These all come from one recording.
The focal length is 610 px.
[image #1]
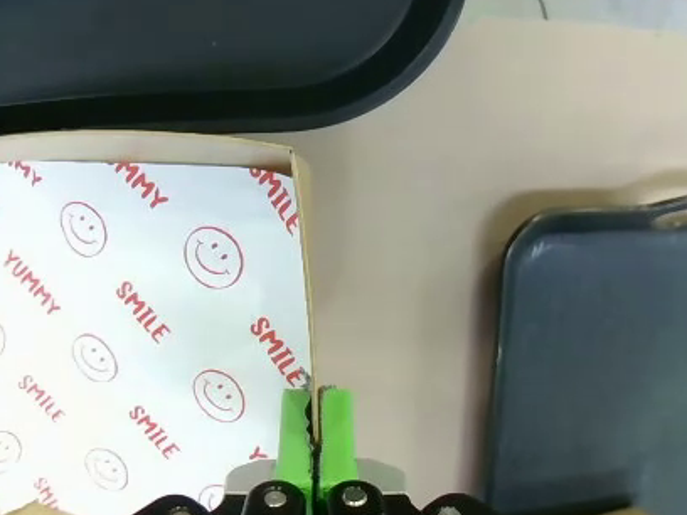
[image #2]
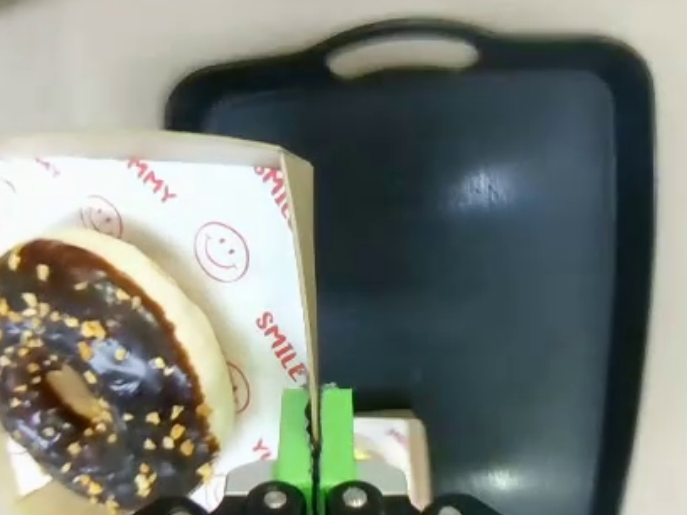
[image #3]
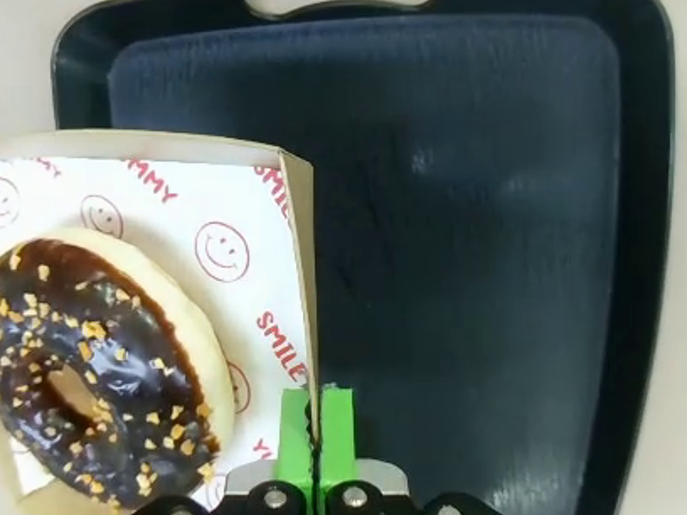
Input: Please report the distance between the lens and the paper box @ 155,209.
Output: About 0.153 metres.
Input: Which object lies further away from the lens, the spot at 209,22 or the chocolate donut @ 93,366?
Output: The spot at 209,22.
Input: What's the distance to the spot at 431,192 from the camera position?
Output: About 0.277 metres.
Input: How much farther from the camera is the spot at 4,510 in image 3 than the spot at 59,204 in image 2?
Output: 0.251 metres.
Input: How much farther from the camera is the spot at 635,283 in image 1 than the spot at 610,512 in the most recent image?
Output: 0.065 metres.
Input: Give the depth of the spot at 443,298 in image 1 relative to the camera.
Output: About 0.348 metres.
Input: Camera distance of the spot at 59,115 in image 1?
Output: About 0.294 metres.
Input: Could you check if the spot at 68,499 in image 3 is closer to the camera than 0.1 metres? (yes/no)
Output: No.
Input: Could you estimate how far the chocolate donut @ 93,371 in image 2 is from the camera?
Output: About 0.147 metres.
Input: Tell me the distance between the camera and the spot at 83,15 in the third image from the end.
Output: About 0.284 metres.
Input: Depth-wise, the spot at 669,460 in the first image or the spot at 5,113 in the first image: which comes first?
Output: The spot at 5,113 in the first image.
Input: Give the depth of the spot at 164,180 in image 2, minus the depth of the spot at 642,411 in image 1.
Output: -0.229 metres.
